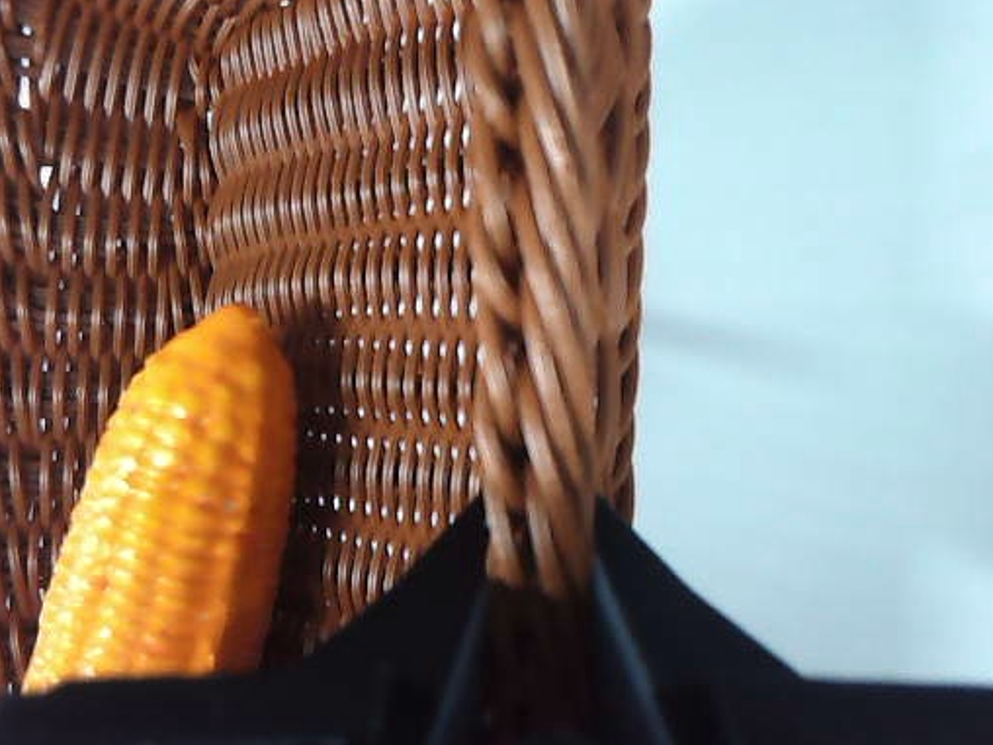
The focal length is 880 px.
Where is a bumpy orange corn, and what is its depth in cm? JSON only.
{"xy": [172, 505], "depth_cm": 16.8}
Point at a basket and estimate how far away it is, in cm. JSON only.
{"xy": [368, 204], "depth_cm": 19.8}
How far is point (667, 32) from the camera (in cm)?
35.7
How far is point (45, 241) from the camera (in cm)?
21.8
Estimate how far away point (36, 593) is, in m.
0.20
